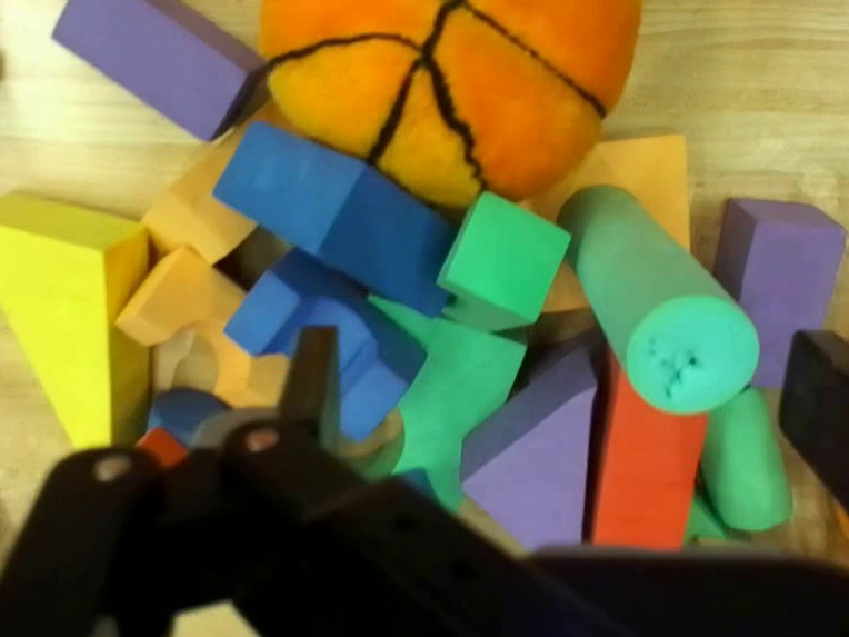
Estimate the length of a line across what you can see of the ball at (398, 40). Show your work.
True span ≈ 13.0 cm
Opposite edges: (258, 40), (636, 40)
Apparent span = 636 − 258 = 378 px
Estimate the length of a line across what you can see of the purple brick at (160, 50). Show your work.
True span ≈ 4.4 cm
Opposite edges: (131, 93), (190, 7)
Apparent span = √((190 − 131)² + (93 − 7)²) = 104 px
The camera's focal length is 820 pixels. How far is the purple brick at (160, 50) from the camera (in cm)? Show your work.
Depth = focal length × true span / apparent span = 820 × 4.4 / 104 = 34.7 cm
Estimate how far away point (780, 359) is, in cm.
35.8
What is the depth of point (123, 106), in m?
0.38
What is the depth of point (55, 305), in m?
0.37
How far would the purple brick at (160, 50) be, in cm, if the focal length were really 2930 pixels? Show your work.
Depth = focal length × true span / apparent span = 2930 × 4.4 / 104 = 124.0 cm
